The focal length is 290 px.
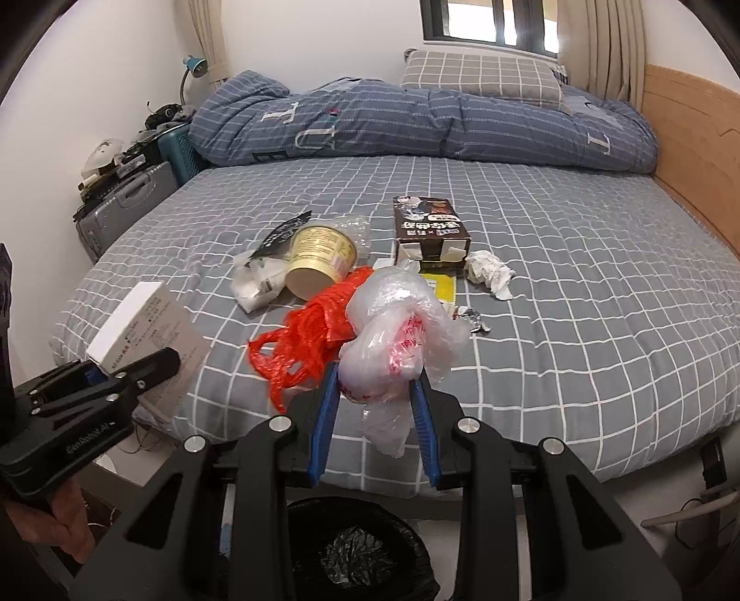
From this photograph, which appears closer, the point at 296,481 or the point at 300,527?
the point at 296,481

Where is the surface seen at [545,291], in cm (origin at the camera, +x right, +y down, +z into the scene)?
(22.2, -1.3, 33.1)

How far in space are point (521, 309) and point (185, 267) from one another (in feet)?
1.758

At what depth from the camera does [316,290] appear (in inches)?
12.89

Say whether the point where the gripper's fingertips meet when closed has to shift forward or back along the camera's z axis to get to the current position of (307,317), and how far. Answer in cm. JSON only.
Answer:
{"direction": "forward", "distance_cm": 11.0}

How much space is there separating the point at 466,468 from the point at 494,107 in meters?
0.940

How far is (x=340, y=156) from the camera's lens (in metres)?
0.857

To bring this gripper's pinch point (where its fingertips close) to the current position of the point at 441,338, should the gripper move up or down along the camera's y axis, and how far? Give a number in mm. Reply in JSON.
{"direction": "up", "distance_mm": 20}

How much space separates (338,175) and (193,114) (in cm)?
93.4

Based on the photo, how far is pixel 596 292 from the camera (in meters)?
0.319

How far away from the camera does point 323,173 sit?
749mm

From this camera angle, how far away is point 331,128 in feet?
2.558

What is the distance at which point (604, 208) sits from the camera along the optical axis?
0.525 meters

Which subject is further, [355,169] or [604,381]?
[355,169]

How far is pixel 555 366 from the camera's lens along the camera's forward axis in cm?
24.8

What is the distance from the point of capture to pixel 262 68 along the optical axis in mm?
948

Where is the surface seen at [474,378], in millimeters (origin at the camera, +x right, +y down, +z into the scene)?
(87, 69, 239)

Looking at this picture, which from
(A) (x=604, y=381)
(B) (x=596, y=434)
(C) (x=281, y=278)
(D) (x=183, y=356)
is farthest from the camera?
(C) (x=281, y=278)

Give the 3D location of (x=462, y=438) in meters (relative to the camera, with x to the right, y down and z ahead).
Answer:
(0.023, 0.037, 0.069)

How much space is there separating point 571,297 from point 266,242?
432mm

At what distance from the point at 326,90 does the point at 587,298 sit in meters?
0.973

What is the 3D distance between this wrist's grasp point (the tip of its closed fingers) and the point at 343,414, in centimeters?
12.6

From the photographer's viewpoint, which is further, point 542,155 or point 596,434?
point 542,155

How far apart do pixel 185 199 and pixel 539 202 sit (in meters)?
1.036

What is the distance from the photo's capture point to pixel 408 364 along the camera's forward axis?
0.107 m

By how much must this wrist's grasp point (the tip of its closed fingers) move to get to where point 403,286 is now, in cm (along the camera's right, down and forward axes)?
(1.1, -4.3, 0.3)

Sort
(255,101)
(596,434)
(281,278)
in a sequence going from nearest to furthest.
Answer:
(596,434) → (281,278) → (255,101)
